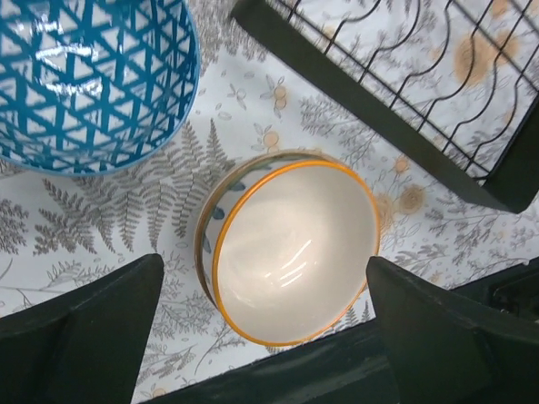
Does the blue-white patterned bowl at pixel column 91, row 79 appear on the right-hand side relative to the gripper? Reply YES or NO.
NO.
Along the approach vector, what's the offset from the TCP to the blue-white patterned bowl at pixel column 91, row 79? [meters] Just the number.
0.109
